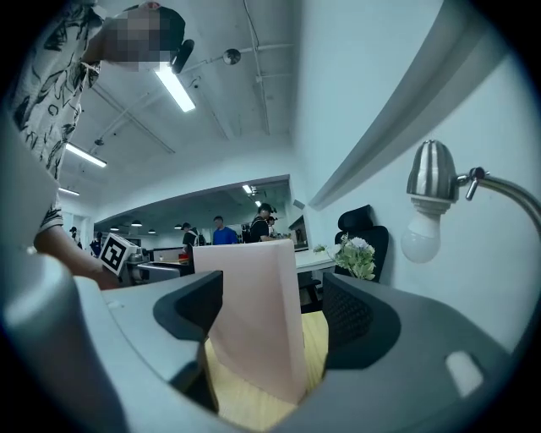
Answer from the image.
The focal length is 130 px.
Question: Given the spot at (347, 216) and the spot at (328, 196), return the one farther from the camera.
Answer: The spot at (328, 196).

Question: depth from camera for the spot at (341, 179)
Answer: 1104 mm.

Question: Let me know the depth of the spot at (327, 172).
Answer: 1091 mm.

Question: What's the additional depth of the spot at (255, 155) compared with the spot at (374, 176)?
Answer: 1719 mm.

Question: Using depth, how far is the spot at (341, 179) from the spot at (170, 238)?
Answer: 7262 mm.

